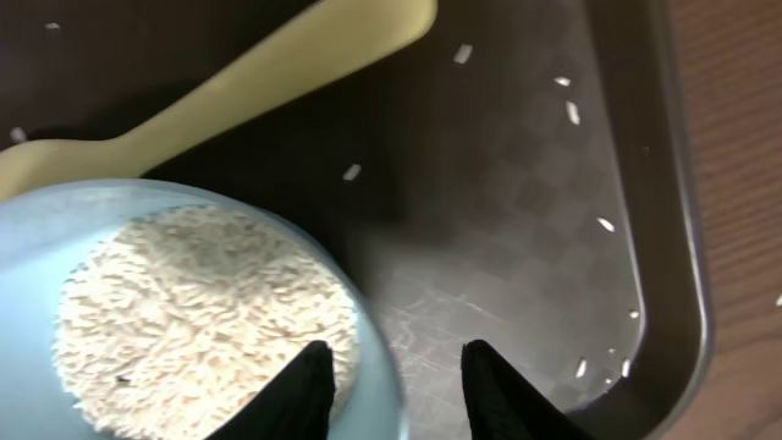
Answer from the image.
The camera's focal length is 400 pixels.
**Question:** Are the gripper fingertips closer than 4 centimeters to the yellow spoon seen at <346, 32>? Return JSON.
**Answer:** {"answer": false}

